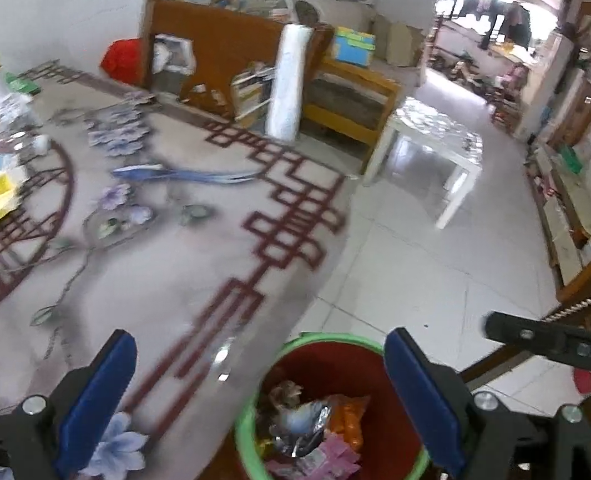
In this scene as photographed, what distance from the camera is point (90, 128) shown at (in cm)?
48.8

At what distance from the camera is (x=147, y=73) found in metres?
0.64

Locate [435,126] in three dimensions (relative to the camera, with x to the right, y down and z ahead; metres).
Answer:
(0.781, -0.616, 1.705)

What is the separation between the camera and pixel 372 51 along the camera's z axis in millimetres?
1575

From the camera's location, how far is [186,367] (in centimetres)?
27.7

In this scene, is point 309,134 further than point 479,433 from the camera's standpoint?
Yes

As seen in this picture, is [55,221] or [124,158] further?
[124,158]

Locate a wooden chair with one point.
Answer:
[230,52]

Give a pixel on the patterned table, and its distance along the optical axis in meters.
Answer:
(163,268), 0.342 meters

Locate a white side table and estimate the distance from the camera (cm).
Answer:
(430, 141), 158.1 cm

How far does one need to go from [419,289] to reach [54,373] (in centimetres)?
145.1

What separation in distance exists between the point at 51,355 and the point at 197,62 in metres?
0.58

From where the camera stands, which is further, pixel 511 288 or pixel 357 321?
pixel 511 288

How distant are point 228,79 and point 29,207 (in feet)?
1.38

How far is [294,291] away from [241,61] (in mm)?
438

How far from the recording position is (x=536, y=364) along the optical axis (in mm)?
1310

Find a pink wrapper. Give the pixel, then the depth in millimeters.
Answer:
[314,463], 376 millimeters

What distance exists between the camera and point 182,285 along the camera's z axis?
1.095ft

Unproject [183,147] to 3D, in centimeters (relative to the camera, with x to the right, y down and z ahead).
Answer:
(-17.1, -14.4, 49.8)

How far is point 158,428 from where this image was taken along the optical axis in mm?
233

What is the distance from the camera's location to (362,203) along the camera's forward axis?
1776 mm
